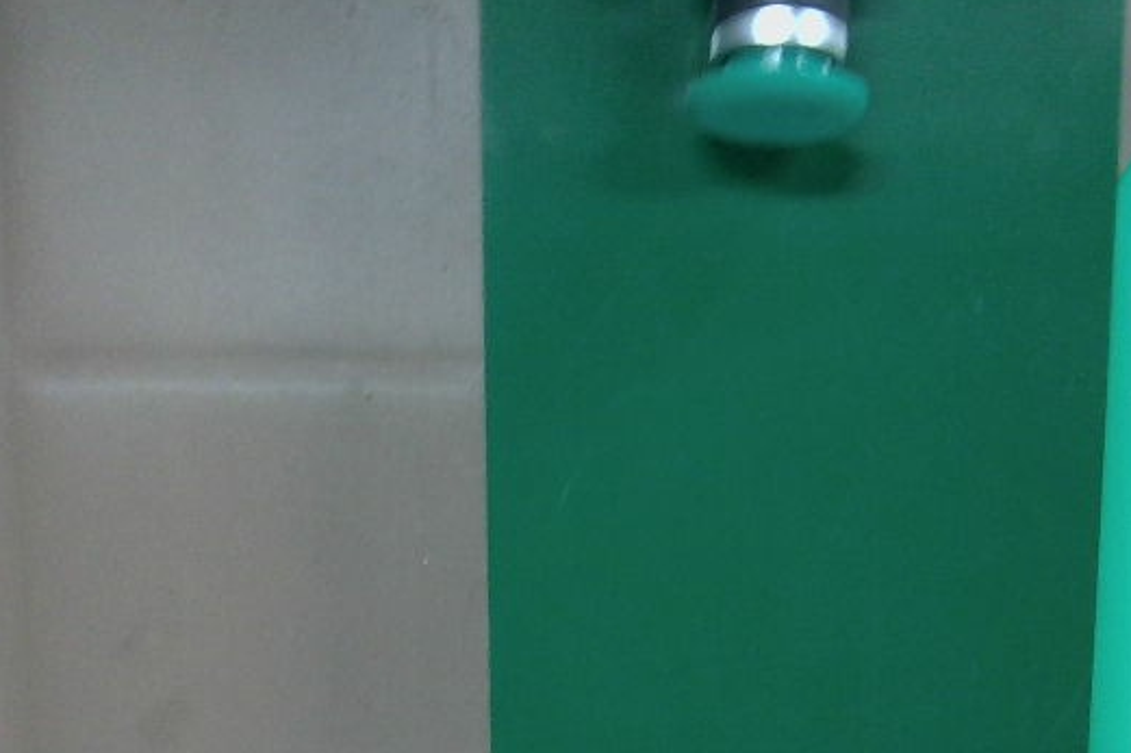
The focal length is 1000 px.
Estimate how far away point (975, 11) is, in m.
0.229
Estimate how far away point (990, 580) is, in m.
0.245
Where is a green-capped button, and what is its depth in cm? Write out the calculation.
Position in the image: (773, 96)
Edge pixels: (687, 97), (867, 97)
Apparent span = 867 - 687 = 180 px
Actual span ≈ 4.0 cm
Depth = focal length · actual span / apparent span = 1000 · 4.0 / 180 = 22.2 cm
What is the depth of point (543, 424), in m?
0.237
